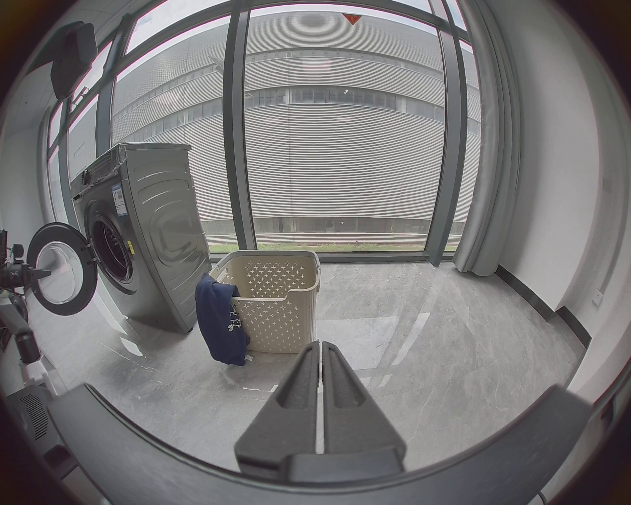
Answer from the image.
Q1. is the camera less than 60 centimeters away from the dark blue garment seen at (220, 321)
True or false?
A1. true

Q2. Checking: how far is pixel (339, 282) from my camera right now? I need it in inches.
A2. Pixel (339, 282) sits about 42.0 inches away.

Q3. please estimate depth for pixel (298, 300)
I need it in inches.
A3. 19.1 inches from the camera.

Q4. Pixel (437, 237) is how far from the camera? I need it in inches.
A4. Looks like 46.2 inches.

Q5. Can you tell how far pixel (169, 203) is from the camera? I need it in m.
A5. It's 0.559 meters away.

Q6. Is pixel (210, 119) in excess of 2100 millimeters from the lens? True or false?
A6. false

